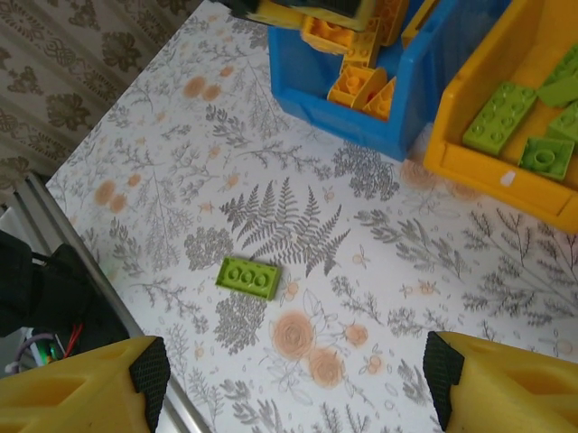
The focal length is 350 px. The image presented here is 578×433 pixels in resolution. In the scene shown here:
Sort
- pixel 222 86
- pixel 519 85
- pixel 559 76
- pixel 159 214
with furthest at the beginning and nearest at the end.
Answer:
pixel 222 86 > pixel 159 214 > pixel 519 85 > pixel 559 76

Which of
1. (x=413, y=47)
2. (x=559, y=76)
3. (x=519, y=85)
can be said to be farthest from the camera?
(x=519, y=85)

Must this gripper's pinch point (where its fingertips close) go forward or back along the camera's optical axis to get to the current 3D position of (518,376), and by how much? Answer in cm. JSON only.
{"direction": "back", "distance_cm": 2.4}

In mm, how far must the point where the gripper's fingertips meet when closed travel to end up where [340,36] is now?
214

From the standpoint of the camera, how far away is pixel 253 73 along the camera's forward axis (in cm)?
47.9

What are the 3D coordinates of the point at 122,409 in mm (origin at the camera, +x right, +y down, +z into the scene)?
(-34, 39, 71)

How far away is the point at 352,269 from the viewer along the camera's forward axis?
1.052 ft

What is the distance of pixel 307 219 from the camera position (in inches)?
14.13

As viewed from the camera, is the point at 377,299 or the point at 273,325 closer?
the point at 377,299

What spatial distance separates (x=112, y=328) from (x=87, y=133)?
0.419m

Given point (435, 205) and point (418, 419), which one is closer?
point (418, 419)

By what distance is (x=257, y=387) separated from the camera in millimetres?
314

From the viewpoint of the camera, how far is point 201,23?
22.88 inches

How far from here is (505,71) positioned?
30.9cm

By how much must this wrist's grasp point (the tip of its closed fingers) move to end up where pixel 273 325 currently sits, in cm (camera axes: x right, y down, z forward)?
(-1.8, 6.7, 23.7)

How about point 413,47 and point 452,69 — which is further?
point 452,69

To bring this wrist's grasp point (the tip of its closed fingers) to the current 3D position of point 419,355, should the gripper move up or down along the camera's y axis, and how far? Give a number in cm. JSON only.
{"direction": "down", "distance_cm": 7.3}

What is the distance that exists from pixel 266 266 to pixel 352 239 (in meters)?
0.087

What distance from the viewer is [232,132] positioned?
45.1 cm

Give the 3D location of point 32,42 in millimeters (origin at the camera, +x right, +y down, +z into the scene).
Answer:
(-393, -263, 528)

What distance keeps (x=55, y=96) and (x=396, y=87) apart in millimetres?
583

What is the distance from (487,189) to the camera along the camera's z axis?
27.1cm

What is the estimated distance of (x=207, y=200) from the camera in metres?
0.423

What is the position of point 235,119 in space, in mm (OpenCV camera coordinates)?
(-73, -126, 458)

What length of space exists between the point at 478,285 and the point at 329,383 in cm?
14.4

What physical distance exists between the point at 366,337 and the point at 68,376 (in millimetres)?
258

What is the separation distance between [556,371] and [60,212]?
0.623m
